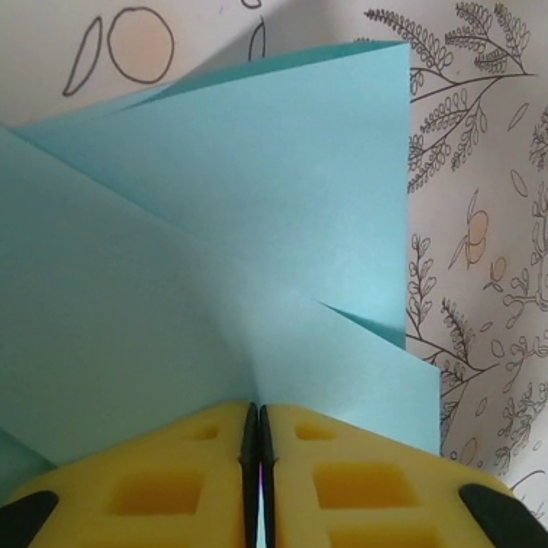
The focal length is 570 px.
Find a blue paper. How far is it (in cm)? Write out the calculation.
Location: (273, 158)
Edge pixels: (208, 242), (311, 50)
Size in pixels = √((311 − 208)² + (242 − 50)²) = 218 px
Physical size ≈ 3.3 cm
Depth = focal length × physical size ÷ size in pixels = 570 × 3.3 ÷ 218 = 8.6 cm
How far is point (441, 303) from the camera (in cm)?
13.2
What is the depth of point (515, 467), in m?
0.191
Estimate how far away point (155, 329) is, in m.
0.076
